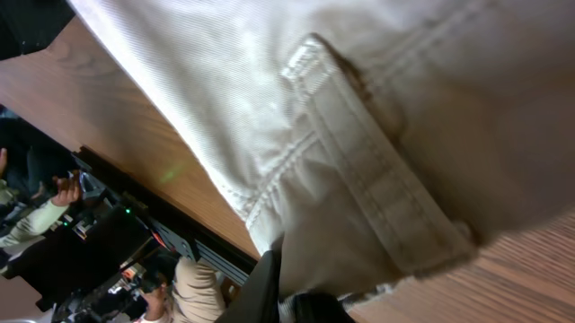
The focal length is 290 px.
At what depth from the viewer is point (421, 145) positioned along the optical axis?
4.97 inches

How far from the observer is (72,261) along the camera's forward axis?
0.319 meters

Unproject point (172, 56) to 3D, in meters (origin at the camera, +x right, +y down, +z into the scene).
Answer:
(-0.069, -0.064, 0.179)

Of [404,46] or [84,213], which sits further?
[84,213]

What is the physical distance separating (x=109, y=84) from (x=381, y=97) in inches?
10.21

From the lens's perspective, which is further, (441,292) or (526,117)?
(441,292)

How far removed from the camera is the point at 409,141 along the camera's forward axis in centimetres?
12.8

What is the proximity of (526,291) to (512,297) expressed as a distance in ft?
0.036

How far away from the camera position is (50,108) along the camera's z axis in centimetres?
43.8

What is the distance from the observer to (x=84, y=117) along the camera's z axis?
1.231 ft

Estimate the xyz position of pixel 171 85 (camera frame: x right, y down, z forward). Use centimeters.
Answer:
(-7.3, -4.8, 18.7)

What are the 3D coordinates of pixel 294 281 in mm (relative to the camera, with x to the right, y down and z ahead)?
(2, 31, 75)

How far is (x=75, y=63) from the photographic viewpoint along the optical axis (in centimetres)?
28.7

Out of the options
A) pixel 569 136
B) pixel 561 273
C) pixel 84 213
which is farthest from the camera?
pixel 84 213

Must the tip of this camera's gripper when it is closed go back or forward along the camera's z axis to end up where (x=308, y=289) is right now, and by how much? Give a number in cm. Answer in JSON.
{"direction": "back", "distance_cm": 2.8}

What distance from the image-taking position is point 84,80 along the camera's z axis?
0.989 ft

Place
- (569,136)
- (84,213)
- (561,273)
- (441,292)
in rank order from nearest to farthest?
(569,136)
(561,273)
(441,292)
(84,213)

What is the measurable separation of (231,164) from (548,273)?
0.566 feet

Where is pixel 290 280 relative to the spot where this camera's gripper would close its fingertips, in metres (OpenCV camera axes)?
(0.002, -0.003, -0.019)

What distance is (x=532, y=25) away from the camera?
0.287ft

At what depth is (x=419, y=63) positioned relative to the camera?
0.356 feet

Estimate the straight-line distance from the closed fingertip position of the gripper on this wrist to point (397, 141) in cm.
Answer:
7.4

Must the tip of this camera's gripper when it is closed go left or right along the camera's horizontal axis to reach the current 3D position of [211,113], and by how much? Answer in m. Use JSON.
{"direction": "left", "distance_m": 0.046}

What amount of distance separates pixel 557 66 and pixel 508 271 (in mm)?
110

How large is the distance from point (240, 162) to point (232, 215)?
14.2cm

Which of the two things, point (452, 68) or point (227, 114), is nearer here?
point (452, 68)
